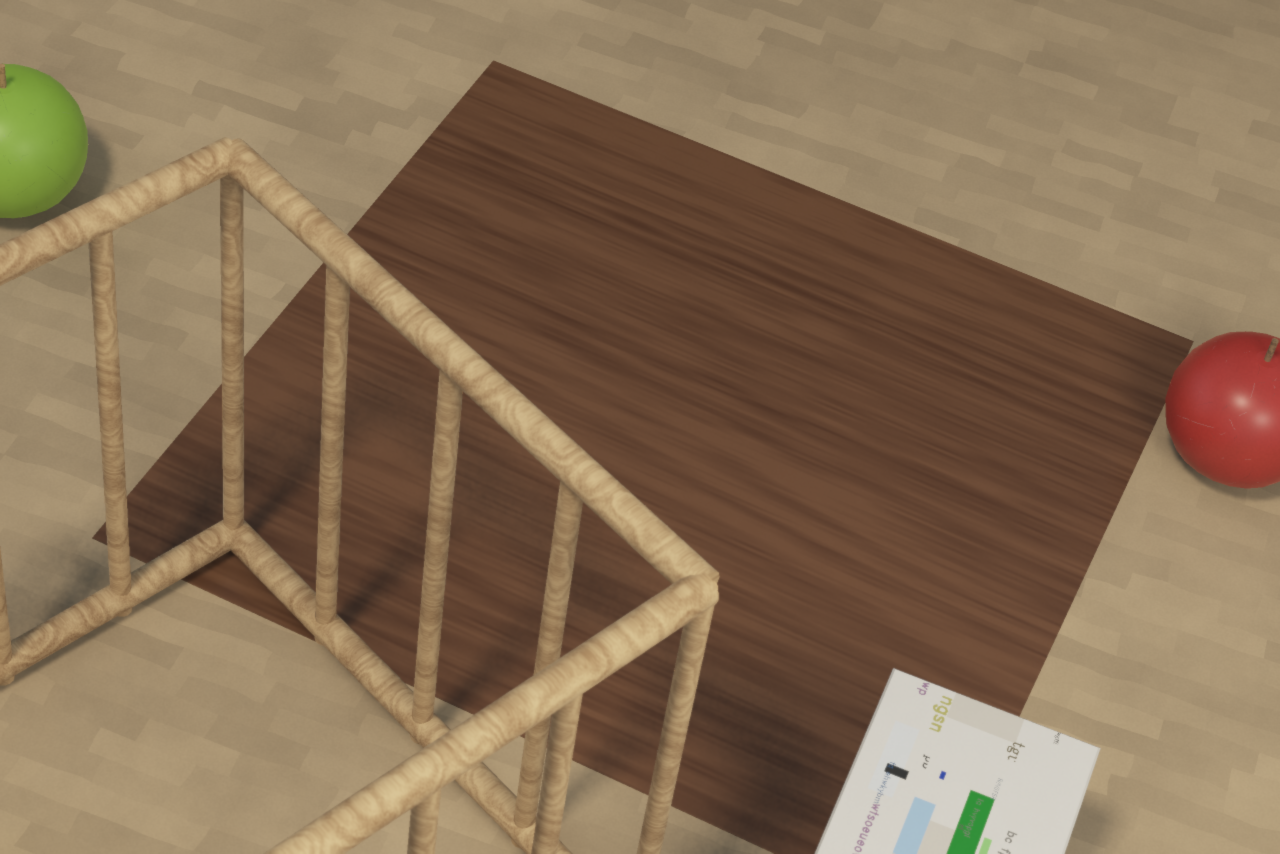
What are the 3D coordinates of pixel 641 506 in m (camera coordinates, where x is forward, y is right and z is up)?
(0.695, 0.000, -0.021)

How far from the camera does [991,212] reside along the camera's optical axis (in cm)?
107.5

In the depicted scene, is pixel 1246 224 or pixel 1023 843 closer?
pixel 1023 843

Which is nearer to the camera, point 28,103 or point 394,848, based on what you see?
point 394,848

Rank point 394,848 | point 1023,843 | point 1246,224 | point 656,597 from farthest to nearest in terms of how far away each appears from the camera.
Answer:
point 1246,224 > point 394,848 > point 1023,843 > point 656,597

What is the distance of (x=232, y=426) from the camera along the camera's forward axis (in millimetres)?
861

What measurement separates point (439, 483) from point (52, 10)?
42.4cm

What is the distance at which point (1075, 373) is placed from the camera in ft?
3.336

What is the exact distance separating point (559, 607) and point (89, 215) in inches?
6.95

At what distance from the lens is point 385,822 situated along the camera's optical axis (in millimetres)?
625

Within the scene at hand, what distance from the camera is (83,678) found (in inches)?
34.16

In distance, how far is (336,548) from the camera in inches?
33.50

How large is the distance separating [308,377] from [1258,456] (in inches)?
13.93

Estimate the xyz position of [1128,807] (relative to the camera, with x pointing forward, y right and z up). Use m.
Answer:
(0.881, 0.166, -0.130)

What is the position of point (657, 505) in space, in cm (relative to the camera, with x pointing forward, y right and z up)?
(94.7, 0.6, -2.9)

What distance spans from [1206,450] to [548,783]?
0.365 metres

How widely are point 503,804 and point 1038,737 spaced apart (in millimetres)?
173

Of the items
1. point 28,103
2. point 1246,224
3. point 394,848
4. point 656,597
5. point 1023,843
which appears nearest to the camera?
point 656,597

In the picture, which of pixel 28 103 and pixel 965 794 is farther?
pixel 28 103

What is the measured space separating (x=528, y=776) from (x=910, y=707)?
122 mm

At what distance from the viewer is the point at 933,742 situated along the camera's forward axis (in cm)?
80.1

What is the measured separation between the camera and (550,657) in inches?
30.14

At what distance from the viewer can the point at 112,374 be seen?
2.614 feet
